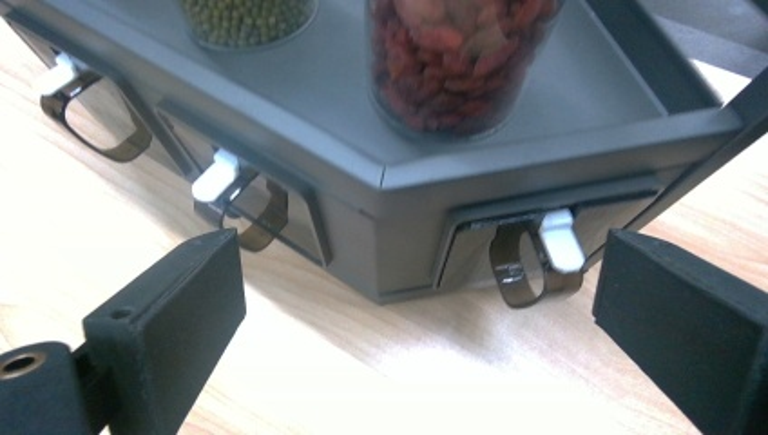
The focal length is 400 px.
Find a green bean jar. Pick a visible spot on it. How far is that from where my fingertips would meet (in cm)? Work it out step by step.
Where the fingertips would meet: at (414, 240), depth ≈ 11.2 cm
Green bean jar: at (232, 24), depth ≈ 16.6 cm
Ahead = object depth − fingertip depth = 16.6 − 11.2 = 5.4 cm
Right of the fingertips ≈ -7.3 cm
Down from the fingertips ≈ -8.8 cm
Total distance = √(ahead² + right² + down²) = √(5.4² + (-7.3)² + (-8.8)²) = 12.6 cm
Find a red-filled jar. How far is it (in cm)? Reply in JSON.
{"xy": [451, 46], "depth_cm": 12.0}
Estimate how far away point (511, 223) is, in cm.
14.9
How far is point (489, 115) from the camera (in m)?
0.147
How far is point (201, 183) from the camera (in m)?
0.161
